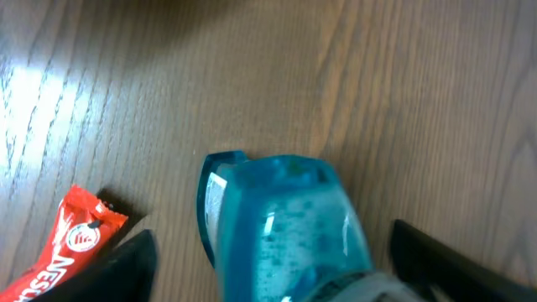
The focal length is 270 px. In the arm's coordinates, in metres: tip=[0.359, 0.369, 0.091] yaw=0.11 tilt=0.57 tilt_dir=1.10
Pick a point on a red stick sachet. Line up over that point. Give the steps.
Red stick sachet: pixel (86, 223)
Spot straight below the gripper: (219, 206)
Gap right in the picture ~ -0.075 m
Gap up in the picture ~ -0.004 m
Picture right, in the arm's axes = (cos(yaw), sin(yaw)) = (cos(0.11), sin(0.11)) = (0.994, 0.110)
Picture up, in the arm's axes = (-sin(yaw), cos(yaw)) = (-0.110, 0.994)
Move = gap right * picture right + gap up * picture up = -0.075 * (0.994, 0.110) + (-0.004) * (-0.110, 0.994) = (-0.074, -0.012) m
Goal = tip + move = (0.359, 0.369) + (-0.074, -0.012) = (0.285, 0.357) m
Distance to move = sqrt((-0.074)**2 + (-0.012)**2) = 0.075 m
Lined up already (within 0.02 m)? 0.075 >= 0.02, so no
